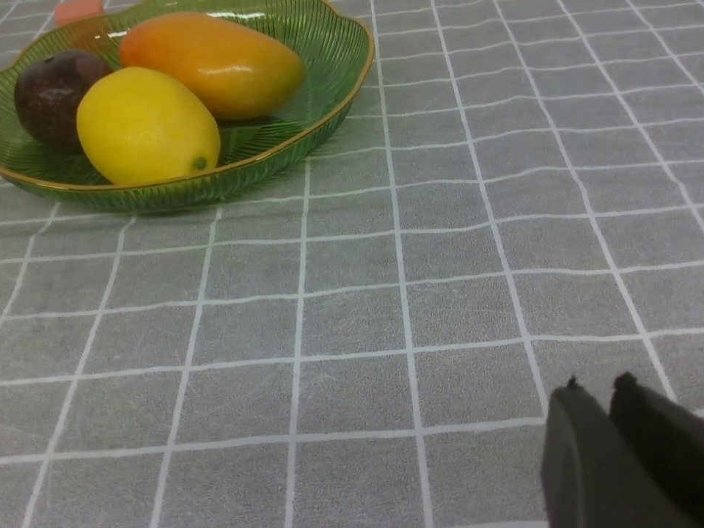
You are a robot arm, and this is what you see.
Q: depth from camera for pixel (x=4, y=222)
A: Estimated at 391 millimeters.
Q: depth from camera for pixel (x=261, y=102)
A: Estimated at 412 millimeters.
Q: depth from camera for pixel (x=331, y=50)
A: Estimated at 461 millimeters.
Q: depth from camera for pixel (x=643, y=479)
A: Estimated at 90 millimeters.
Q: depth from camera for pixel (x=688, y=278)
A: Estimated at 308 millimeters.
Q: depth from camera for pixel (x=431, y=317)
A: Estimated at 306 millimeters.
